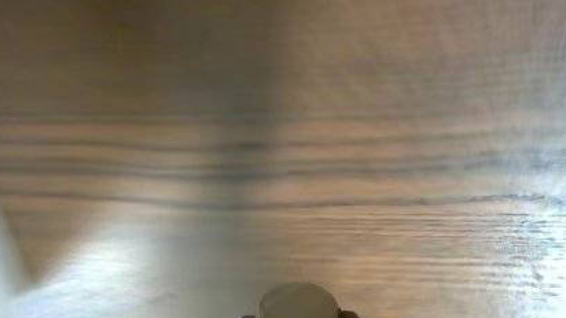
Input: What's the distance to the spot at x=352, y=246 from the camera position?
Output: 13.5 centimeters from the camera.
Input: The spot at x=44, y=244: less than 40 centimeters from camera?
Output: Yep.
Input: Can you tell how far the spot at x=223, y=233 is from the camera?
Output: The spot at x=223, y=233 sits about 14.5 centimeters away.
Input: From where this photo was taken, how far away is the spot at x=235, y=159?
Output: Maybe 13.3 centimeters.
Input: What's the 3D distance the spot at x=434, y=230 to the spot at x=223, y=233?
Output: About 6.6 centimeters, straight-line.
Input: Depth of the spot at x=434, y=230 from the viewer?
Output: Estimated at 12.6 centimeters.
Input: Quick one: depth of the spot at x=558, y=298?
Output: That's 12.4 centimeters.
